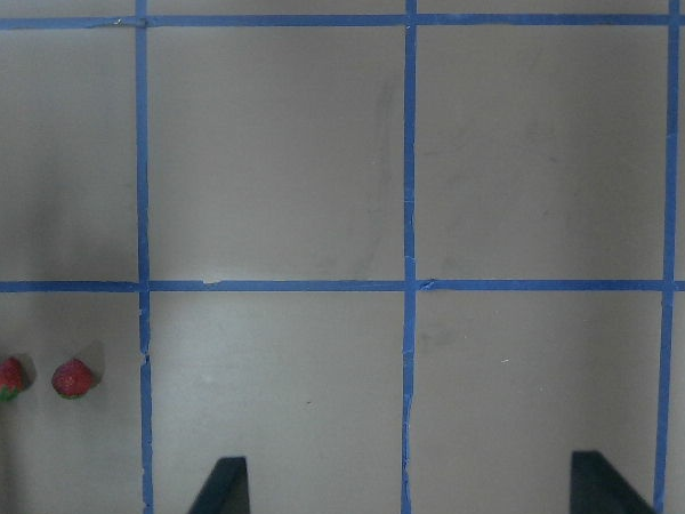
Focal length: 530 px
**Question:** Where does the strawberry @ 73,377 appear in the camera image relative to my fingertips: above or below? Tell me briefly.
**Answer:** In the camera image, the strawberry @ 73,377 is above the fingertips.

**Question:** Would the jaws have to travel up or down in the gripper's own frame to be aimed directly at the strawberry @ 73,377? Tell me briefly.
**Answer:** It's down in the gripper's frame.

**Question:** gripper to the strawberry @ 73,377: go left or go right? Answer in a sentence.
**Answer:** In the photo, the strawberry @ 73,377 is found to the left of the gripper.

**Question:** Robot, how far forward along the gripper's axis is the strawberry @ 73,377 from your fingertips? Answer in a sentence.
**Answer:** The strawberry @ 73,377 lies ahead of the gripper tips, along the gripper axis, by 298 millimetres.

